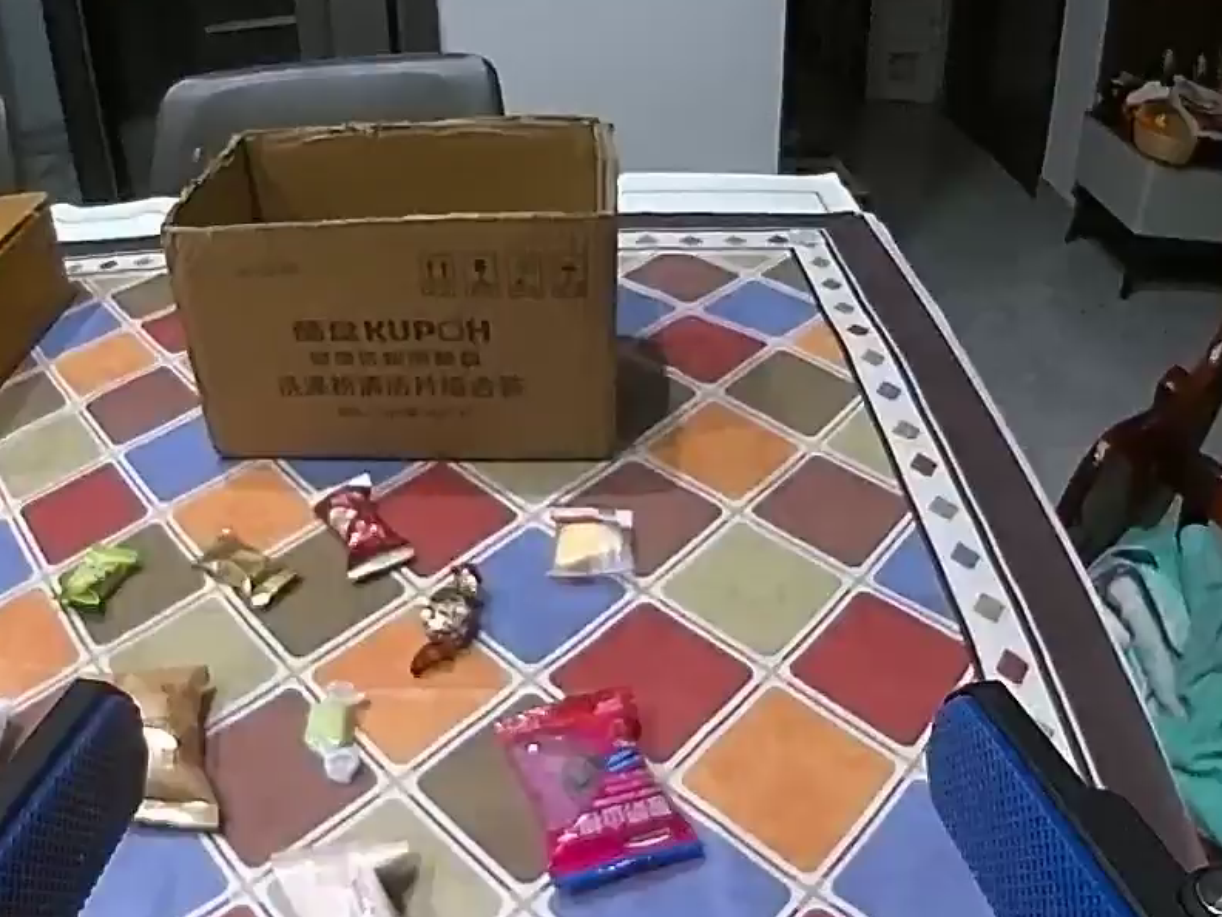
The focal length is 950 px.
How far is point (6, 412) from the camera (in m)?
0.60
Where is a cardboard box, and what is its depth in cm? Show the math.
Pixel: (383, 291)
Edges: (173, 288), (616, 288)
Span in pixels = 616 - 173 = 443 px
Physical span: about 23.1 cm
Distance = focal length * physical span / span in pixels = 950 * 23.1 / 443 = 49.5 cm
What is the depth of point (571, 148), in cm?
57.0
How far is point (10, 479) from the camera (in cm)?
53.5
